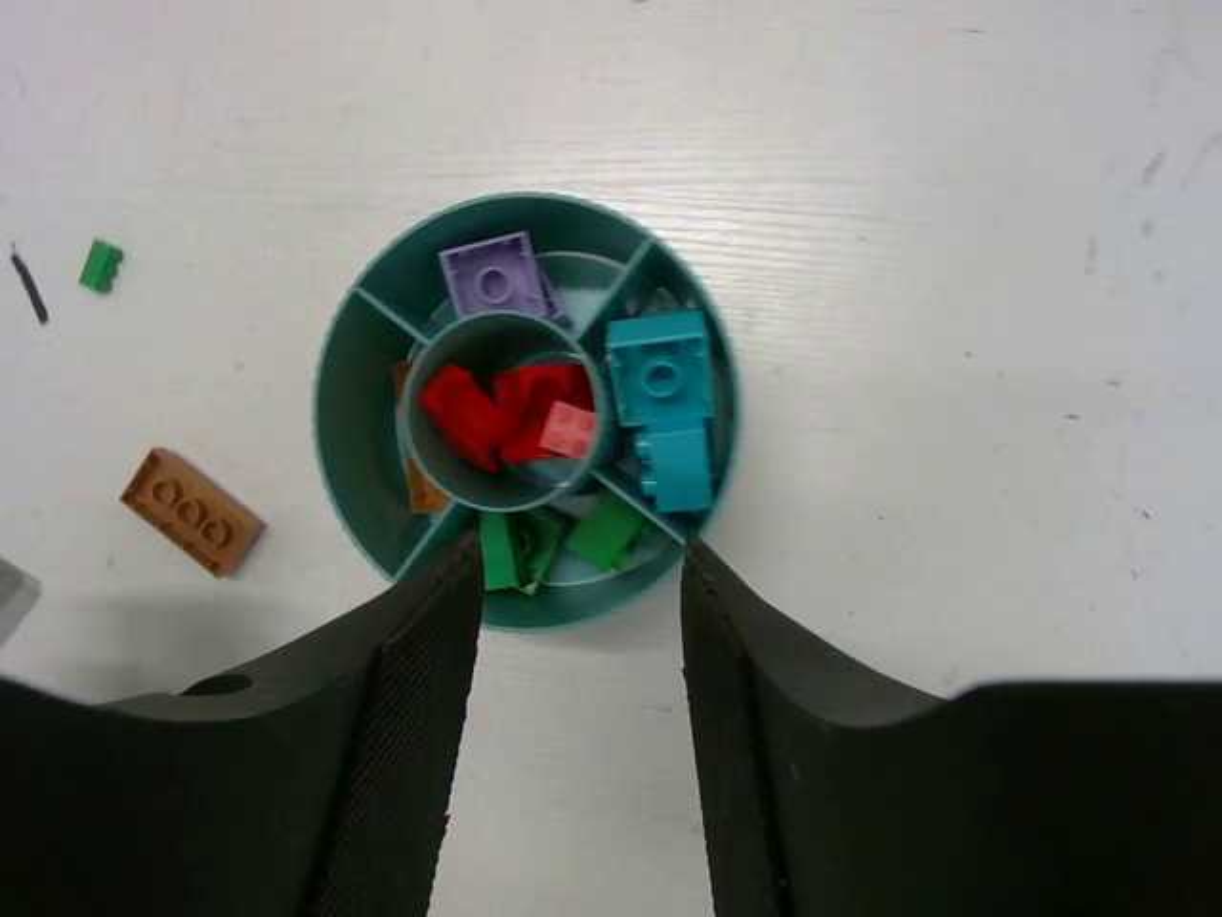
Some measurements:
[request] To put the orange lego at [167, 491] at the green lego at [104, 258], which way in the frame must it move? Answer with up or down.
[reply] up
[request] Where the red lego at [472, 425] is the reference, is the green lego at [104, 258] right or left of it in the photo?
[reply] left
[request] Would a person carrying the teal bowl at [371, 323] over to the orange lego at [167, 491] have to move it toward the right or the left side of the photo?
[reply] left
